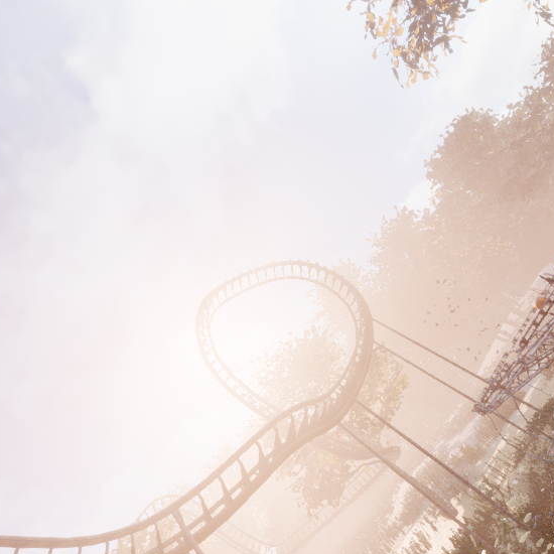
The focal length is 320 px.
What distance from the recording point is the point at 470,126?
59780mm

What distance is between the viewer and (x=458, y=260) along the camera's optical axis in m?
71.3

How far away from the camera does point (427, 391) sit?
65.2 meters

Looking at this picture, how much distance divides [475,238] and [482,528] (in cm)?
6383

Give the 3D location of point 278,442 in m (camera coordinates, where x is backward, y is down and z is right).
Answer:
(-13.16, 6.83, 0.02)

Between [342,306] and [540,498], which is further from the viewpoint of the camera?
[342,306]

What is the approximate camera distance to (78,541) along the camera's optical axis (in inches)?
354

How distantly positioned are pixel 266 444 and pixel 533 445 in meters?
21.2

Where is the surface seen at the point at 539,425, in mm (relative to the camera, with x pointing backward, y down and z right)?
(-19051, 8459, 14802)

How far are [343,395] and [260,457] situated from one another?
709cm

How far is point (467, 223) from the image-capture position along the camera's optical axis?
233ft

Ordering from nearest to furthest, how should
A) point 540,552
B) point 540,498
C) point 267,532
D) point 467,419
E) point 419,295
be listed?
point 540,552, point 540,498, point 467,419, point 267,532, point 419,295

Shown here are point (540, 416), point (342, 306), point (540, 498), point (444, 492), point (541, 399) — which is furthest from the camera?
point (342, 306)

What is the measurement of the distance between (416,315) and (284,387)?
43837 mm

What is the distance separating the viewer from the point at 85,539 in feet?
29.9

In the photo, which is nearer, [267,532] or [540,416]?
[540,416]

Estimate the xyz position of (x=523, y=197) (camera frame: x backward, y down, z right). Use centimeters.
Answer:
(-5483, -1270, 3961)

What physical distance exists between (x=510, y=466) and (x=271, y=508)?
4539 centimetres

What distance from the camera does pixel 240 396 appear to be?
2455cm

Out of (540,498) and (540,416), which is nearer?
(540,498)

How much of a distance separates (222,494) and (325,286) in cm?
5793

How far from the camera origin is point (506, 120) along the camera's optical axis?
204ft

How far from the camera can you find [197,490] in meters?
11.0
